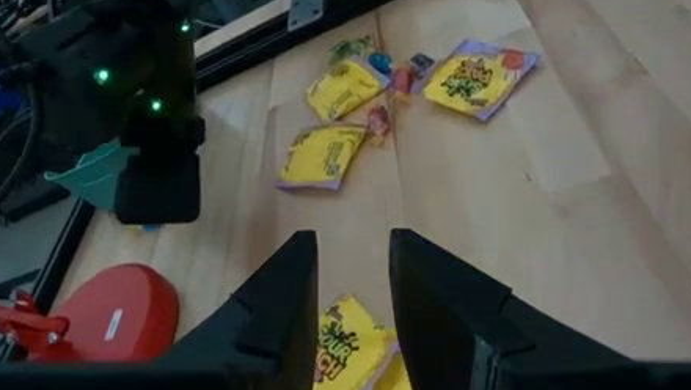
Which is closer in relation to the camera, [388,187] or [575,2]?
[388,187]

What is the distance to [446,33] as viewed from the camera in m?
0.508

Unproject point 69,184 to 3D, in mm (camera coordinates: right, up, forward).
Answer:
(-306, 11, 537)

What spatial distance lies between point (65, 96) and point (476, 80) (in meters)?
0.311

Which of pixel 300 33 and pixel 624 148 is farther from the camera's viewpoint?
pixel 300 33

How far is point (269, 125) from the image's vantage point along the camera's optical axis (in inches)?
21.55

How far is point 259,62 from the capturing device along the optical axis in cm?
65.9

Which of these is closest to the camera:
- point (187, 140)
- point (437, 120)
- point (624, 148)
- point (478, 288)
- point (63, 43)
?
point (478, 288)

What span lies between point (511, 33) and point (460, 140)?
132 millimetres

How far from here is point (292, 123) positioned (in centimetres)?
52.8

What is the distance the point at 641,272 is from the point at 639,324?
0.030 metres

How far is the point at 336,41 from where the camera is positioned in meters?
0.602

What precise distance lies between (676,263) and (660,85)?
138 mm

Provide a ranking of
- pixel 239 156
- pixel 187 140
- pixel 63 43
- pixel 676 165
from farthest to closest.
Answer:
1. pixel 239 156
2. pixel 187 140
3. pixel 676 165
4. pixel 63 43

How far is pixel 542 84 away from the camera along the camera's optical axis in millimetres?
403

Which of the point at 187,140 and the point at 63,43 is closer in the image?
the point at 63,43

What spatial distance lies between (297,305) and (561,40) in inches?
16.65

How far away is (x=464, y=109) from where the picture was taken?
1.359 ft

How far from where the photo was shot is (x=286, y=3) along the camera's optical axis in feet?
2.414

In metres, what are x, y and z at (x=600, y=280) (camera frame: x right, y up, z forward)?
(0.136, -0.045, 0.287)

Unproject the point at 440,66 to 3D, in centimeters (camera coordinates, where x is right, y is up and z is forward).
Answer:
(8.4, 11.5, 45.7)

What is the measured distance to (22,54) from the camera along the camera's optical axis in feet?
0.894

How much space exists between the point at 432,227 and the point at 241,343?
30.7 cm
